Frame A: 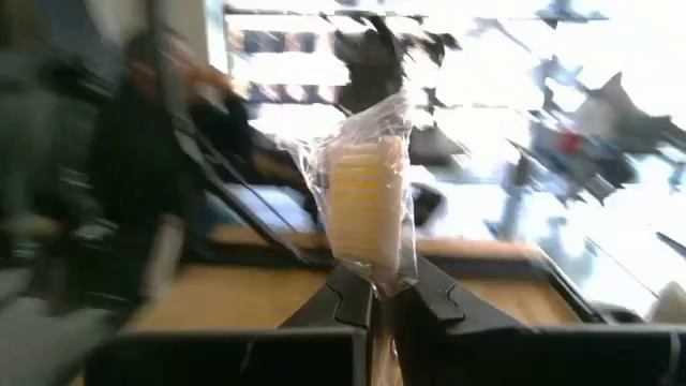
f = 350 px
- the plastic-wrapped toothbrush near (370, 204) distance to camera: 83 millimetres
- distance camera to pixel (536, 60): 3119 millimetres
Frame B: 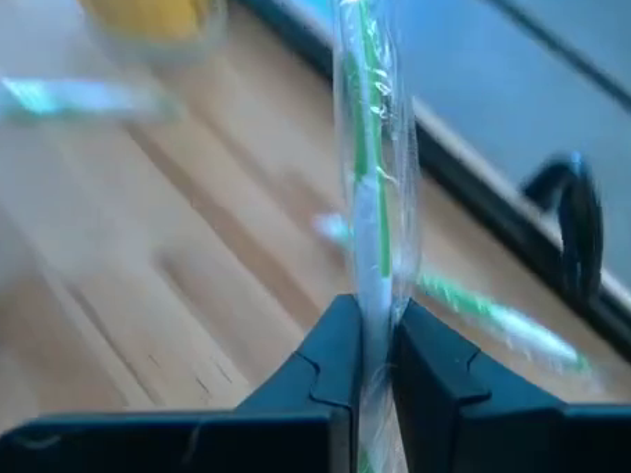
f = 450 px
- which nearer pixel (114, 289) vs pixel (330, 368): pixel (330, 368)
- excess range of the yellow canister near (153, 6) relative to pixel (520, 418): 260 millimetres
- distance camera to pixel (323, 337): 80 millimetres
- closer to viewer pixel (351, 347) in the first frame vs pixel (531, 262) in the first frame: pixel (351, 347) in the first frame
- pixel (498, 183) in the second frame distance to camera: 305 millimetres
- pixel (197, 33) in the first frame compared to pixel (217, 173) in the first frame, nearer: pixel (217, 173) in the first frame
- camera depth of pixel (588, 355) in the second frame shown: 278 millimetres
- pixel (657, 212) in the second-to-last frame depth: 2834 millimetres
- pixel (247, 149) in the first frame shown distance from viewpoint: 1128 millimetres
